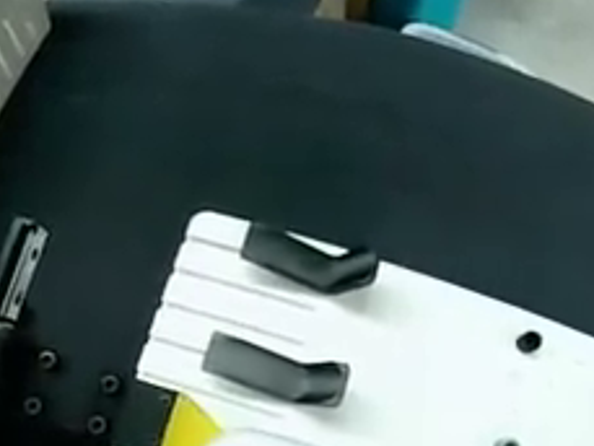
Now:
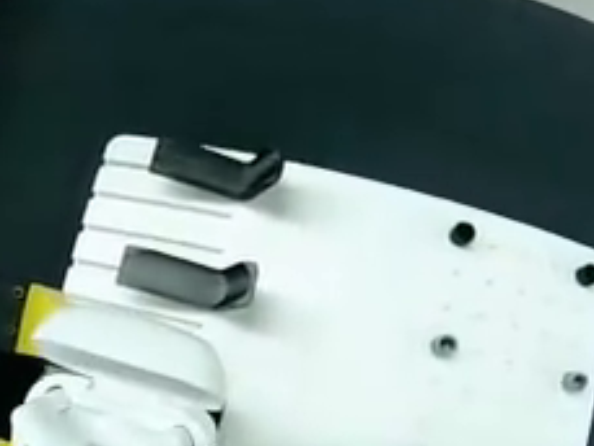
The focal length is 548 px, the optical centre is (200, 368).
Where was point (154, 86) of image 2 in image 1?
[232, 161]
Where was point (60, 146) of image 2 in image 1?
[136, 213]
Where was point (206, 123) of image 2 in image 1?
[285, 205]
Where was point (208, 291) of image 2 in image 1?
[291, 384]
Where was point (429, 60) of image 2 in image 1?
[503, 163]
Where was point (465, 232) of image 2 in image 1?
[532, 340]
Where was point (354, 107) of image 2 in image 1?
[434, 206]
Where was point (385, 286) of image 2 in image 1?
[456, 389]
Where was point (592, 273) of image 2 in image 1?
out of view
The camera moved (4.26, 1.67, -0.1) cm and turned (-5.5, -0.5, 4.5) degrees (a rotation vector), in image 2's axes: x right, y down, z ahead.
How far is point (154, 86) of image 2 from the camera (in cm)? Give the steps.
In image 1: (232, 161)
Lens distortion: too large to triangulate
Estimated depth ≈ 30.0 cm
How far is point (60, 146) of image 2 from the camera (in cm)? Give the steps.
In image 1: (136, 213)
Lens distortion: too large to triangulate
Estimated depth ≈ 30.6 cm
